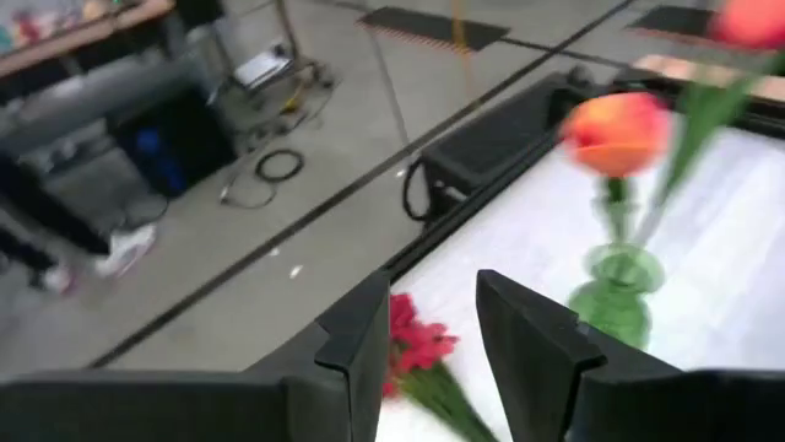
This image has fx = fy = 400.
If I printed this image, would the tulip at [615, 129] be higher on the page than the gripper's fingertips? yes
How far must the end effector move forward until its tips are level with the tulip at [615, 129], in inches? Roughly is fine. approximately 3 inches
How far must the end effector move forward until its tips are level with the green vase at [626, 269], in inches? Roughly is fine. approximately 7 inches
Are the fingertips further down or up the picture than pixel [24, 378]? up
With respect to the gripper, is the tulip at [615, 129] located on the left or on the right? right
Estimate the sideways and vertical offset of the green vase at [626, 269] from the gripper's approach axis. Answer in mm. 170 millimeters to the right, then 84 millimeters down
